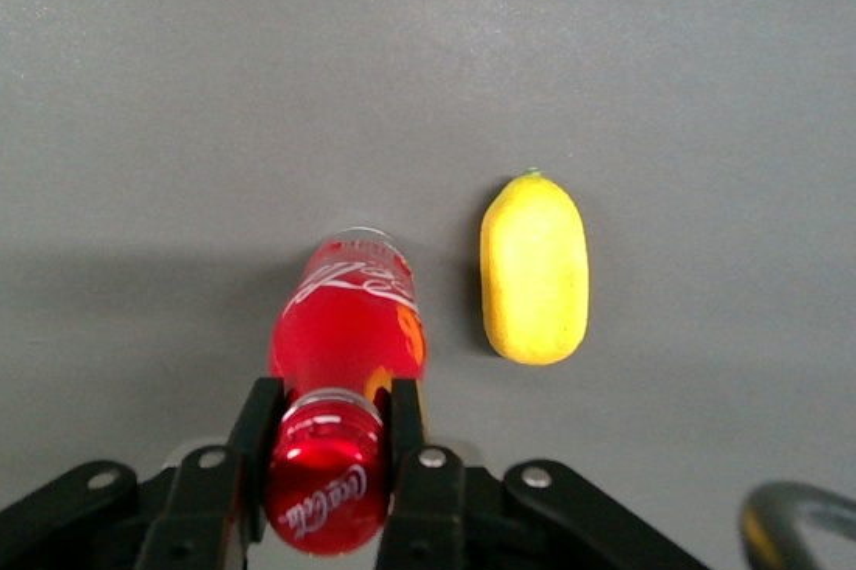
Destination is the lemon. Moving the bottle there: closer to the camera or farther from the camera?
Farther.
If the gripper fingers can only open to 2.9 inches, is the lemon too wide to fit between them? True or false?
False.
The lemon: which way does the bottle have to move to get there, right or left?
Right.
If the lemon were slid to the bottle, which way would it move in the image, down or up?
Down.
